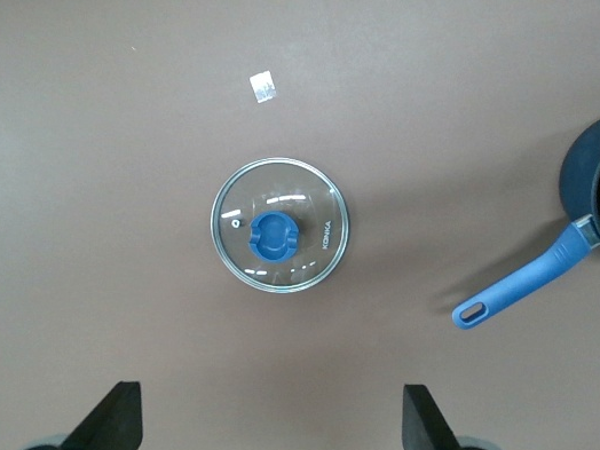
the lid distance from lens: 50.8cm
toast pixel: not in frame
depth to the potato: no potato visible
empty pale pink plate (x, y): empty pale pink plate not found
